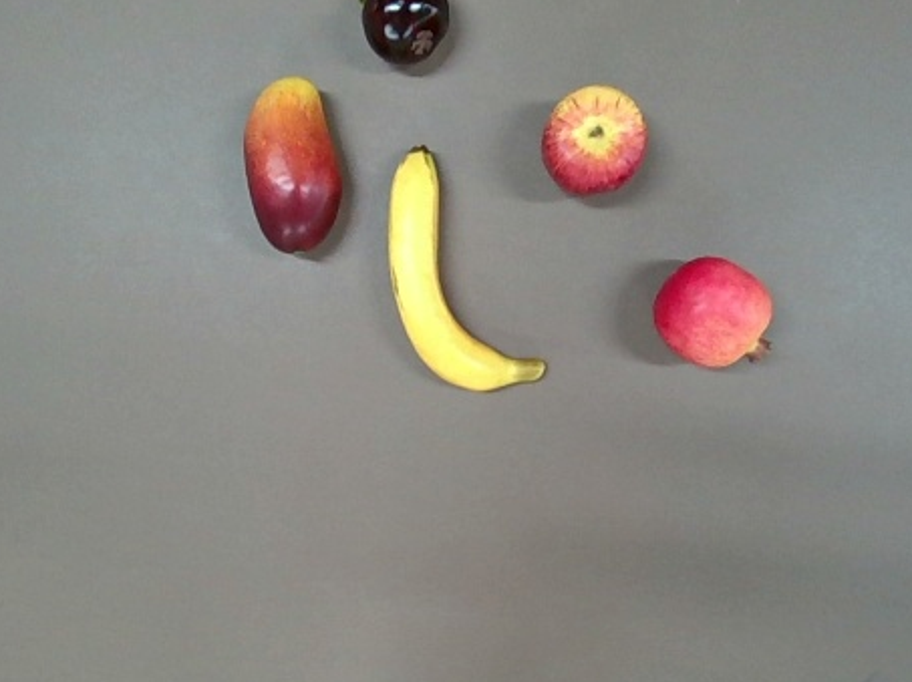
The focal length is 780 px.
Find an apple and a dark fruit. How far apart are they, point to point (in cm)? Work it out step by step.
Apple: pixel (592, 137), depth ≈ 51.7 cm
Dark fruit: pixel (405, 3), depth ≈ 52.4 cm
Offset in the image plane ≈ 15.7 cm
Depth offset = 52.4 - 51.7 = 0.7 cm
Straight-line distance = sqrt(offset in the image plane^2 + depth offset^2) = sqrt(15.7^2 + 0.7^2) = 15.7 cm
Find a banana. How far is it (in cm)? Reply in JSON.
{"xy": [472, 365], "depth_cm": 58.6}
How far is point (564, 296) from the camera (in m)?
0.602
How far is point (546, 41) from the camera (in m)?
0.568
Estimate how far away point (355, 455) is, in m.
0.639
